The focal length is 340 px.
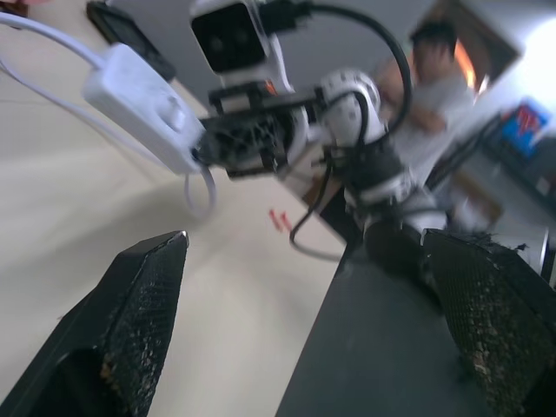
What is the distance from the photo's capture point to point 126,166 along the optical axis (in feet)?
1.26

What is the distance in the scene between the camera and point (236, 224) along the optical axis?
17.76 inches

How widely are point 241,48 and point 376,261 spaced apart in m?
0.23

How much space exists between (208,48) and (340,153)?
0.14 meters

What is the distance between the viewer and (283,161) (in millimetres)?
235

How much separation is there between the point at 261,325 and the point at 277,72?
0.24 m

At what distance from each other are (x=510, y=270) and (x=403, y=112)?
0.786 ft

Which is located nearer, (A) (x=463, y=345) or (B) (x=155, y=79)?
(A) (x=463, y=345)

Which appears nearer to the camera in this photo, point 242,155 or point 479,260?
point 479,260

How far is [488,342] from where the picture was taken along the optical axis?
0.07m

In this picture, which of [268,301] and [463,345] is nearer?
[463,345]

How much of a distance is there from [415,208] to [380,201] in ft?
0.11

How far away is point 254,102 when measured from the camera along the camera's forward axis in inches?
8.72

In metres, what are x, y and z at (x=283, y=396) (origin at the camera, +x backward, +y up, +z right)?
(-0.303, -0.167, 0.005)

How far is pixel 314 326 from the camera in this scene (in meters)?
0.41

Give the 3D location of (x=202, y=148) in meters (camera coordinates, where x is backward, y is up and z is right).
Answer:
(-0.209, 0.038, -0.046)

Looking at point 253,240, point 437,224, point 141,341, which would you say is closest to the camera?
point 141,341

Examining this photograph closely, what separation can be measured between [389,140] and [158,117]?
8.17 inches

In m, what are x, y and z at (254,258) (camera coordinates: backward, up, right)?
(-0.424, -0.060, -0.028)

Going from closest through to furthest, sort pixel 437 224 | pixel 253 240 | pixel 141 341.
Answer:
pixel 141 341
pixel 437 224
pixel 253 240

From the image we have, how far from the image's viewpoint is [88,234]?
0.28 m

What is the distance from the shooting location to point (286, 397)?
30.7cm

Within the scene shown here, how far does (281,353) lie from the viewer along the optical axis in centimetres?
33.9
